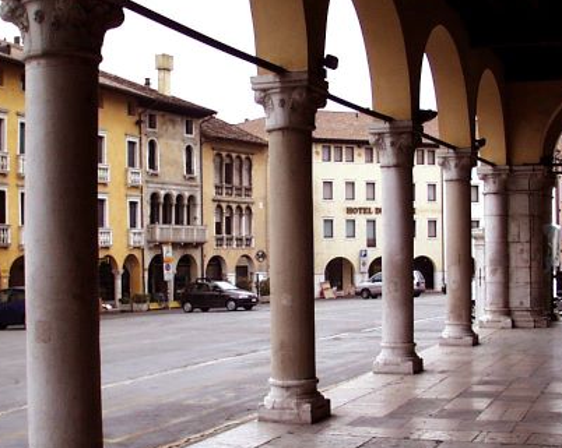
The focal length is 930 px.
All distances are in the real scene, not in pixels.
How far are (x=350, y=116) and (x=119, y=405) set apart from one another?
56842 millimetres

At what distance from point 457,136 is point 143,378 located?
670 centimetres

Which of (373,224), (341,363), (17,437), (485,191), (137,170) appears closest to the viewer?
(17,437)

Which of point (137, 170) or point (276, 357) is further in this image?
point (137, 170)

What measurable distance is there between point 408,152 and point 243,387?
4.03 meters

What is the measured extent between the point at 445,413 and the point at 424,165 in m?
60.8

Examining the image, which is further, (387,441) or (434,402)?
(434,402)

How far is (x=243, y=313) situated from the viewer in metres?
39.0

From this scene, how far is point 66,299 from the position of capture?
5.70 metres

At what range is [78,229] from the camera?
5752 millimetres

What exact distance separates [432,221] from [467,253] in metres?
53.1

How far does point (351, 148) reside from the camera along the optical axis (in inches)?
2563

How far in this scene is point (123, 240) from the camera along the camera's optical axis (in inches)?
1865

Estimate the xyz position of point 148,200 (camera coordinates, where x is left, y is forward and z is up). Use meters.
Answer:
(6.97, 49.66, 1.24)

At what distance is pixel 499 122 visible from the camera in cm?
1988

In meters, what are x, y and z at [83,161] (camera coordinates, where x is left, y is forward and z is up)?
(1.22, 5.82, 0.38)

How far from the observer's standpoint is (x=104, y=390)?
13235 millimetres

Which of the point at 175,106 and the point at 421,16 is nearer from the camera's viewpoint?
the point at 421,16

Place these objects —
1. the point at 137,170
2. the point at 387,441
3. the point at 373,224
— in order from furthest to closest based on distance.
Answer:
the point at 373,224, the point at 137,170, the point at 387,441

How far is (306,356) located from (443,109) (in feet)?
26.1

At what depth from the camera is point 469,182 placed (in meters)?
16.1

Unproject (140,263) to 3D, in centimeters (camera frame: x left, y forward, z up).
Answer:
(730, 4874, -205)

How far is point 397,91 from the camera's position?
12.6 meters
